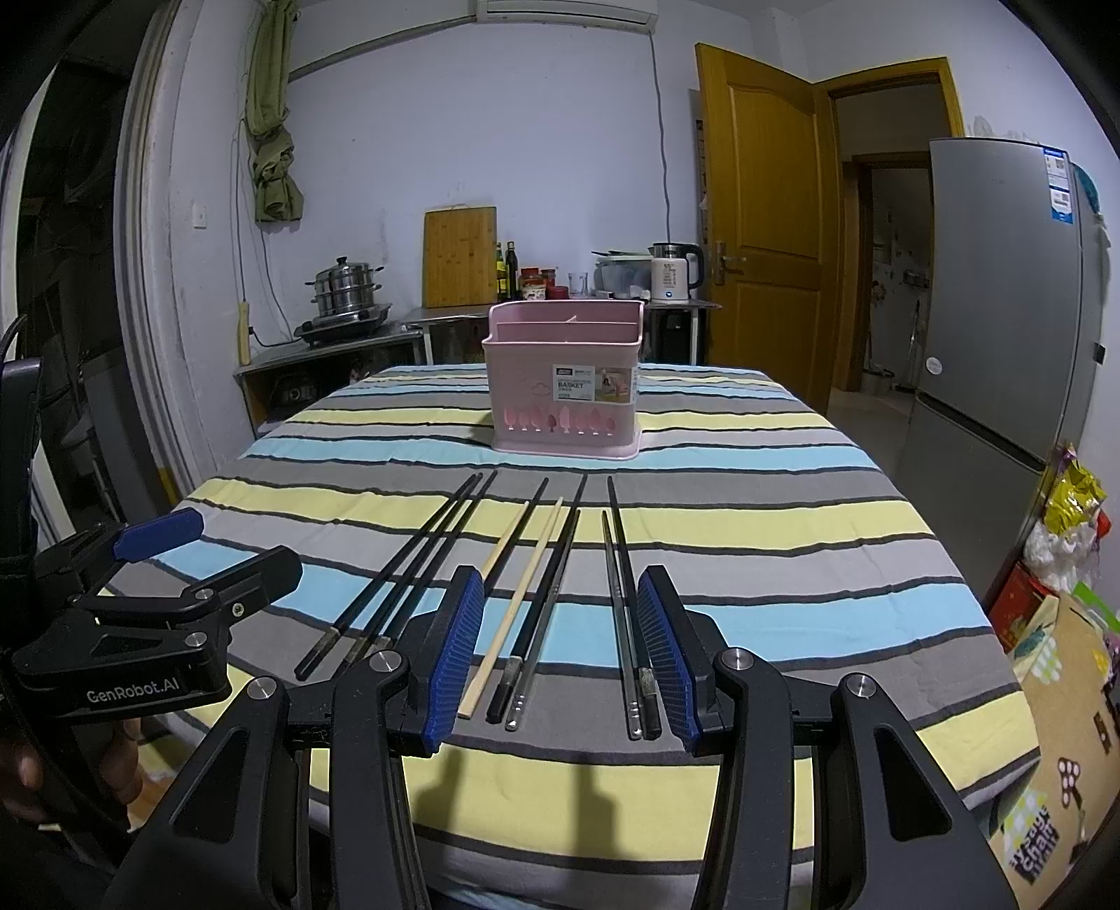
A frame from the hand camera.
Of the thin metal chopstick at (608, 544) and the kettle at (670, 282), the more distant from the viewpoint is the kettle.
The real-world width of the pink utensil basket is close to 0.14 metres.
The pale chopstick at (484, 668) appears at a camera distance of 0.20 metres.
